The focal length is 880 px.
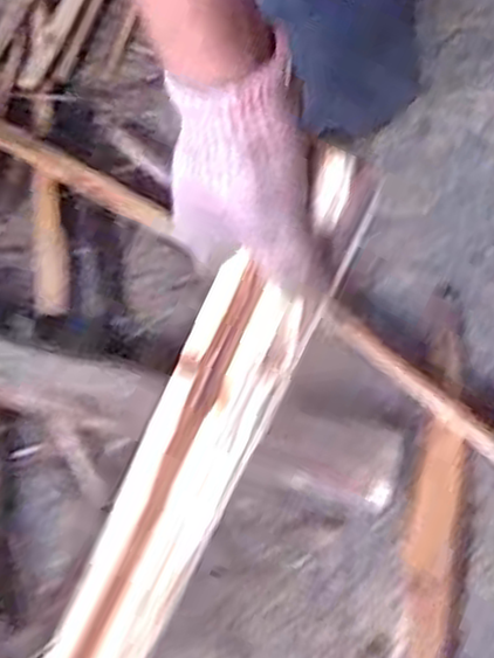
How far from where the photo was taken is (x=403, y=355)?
0.77 metres

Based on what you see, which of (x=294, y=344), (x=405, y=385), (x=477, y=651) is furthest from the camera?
(x=405, y=385)

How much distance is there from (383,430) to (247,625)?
0.18 meters

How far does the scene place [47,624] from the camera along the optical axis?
0.72 metres

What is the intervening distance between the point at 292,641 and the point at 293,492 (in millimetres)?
111

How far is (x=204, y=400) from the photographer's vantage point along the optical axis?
1.680 feet

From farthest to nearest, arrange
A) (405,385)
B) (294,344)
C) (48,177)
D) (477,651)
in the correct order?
(48,177) → (405,385) → (477,651) → (294,344)

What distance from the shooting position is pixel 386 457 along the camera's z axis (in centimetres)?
71.3

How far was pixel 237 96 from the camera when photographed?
0.40 meters

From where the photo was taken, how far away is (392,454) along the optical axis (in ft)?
2.35

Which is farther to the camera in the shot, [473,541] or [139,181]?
[139,181]

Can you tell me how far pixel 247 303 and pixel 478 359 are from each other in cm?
34.1

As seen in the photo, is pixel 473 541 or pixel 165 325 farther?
pixel 165 325

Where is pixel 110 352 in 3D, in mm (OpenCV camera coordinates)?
(-118, 19, 782)

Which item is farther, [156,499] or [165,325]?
[165,325]

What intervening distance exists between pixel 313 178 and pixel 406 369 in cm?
35.2

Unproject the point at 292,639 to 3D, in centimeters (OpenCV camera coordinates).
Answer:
(3.6, 23.9, 70.3)

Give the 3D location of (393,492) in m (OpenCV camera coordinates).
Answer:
(0.118, 0.131, 0.714)

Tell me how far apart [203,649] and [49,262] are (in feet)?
1.18

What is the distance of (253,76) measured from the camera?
1.324ft

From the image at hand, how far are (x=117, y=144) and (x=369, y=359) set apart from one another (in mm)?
328

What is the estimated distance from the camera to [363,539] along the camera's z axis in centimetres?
72.1

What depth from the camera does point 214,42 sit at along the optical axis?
0.39 metres
